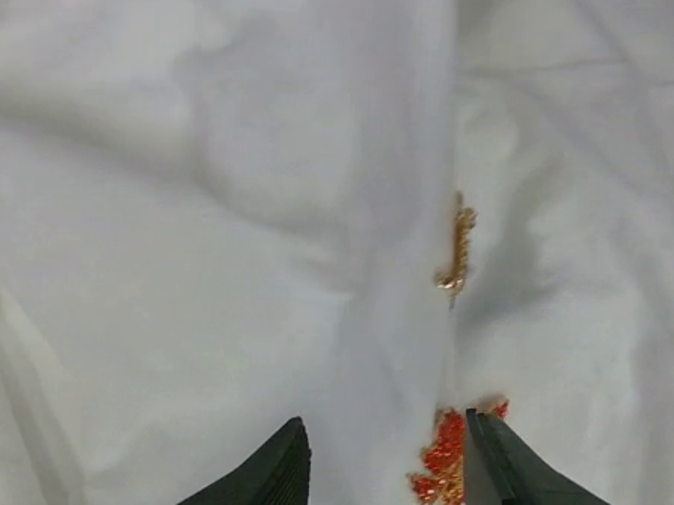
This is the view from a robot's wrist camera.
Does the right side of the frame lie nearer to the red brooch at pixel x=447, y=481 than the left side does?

yes

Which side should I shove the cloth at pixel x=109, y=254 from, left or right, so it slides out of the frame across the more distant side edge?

left

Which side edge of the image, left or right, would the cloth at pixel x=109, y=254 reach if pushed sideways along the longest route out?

right

